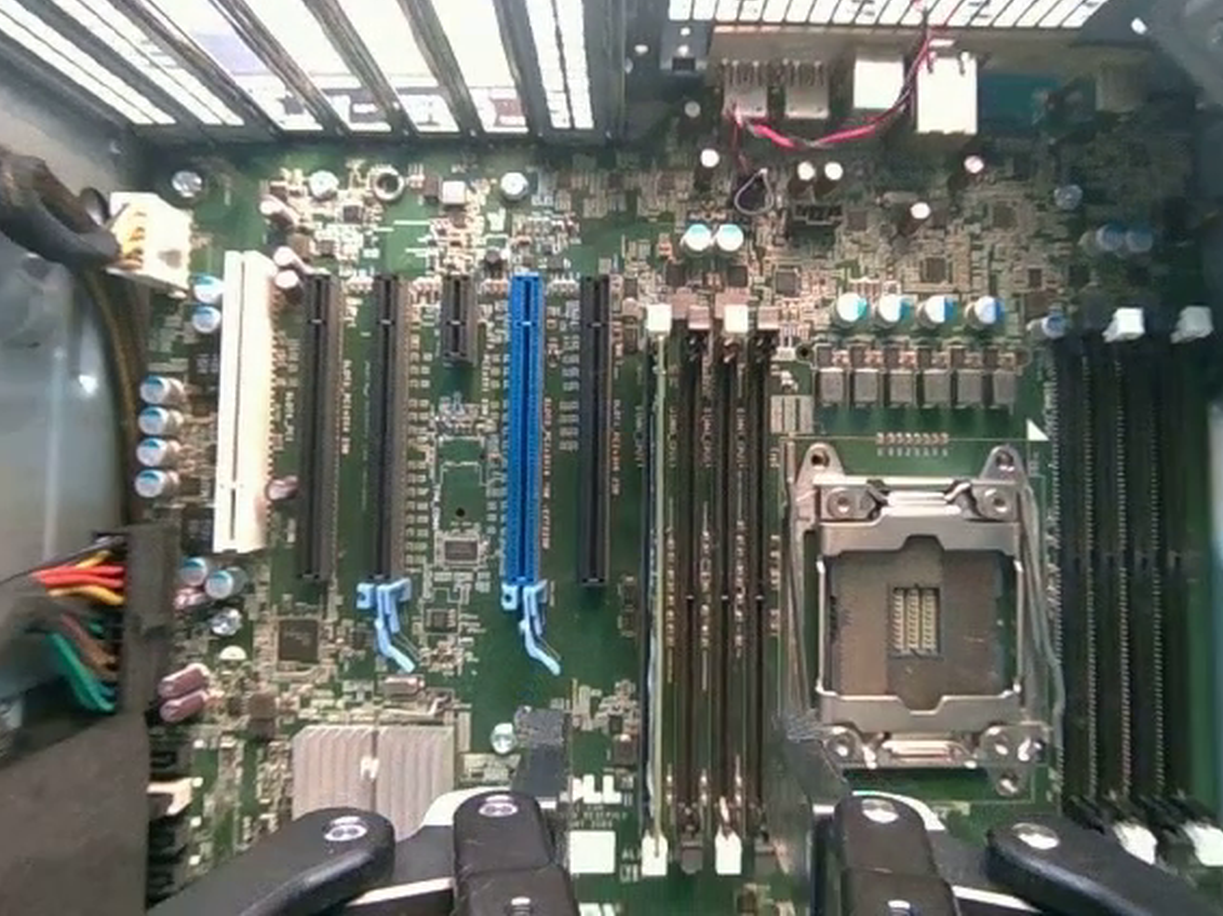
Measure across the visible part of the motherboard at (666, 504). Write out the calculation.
True size ≈ 30.8 cm
Endpoints: (181, 524), (1203, 483)
Apparent size = √((1203 - 181)² + (524 - 483)²) = 1023 px
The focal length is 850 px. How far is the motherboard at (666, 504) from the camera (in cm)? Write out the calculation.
Depth = focal length · true size / apparent size = 850 · 30.8 / 1023 = 25.6 cm
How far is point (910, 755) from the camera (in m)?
0.247
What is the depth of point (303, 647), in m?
0.251
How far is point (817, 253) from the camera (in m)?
0.261
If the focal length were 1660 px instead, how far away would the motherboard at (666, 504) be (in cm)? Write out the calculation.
Depth = focal length · true size / apparent size = 1660 · 30.8 / 1023 = 50.0 cm
